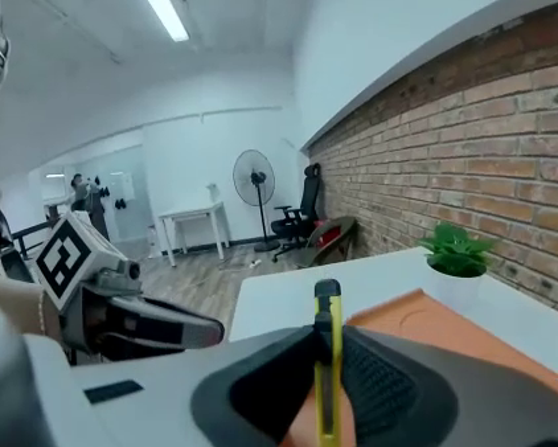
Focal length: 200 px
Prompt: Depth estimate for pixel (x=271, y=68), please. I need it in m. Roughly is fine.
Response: Roughly 2.79 meters

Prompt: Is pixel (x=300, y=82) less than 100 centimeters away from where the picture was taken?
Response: No

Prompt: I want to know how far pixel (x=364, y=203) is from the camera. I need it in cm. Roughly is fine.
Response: Roughly 131 centimeters

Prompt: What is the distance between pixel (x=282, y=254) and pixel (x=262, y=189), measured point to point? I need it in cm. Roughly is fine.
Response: Roughly 105 centimeters

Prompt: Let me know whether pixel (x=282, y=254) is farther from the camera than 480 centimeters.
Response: No

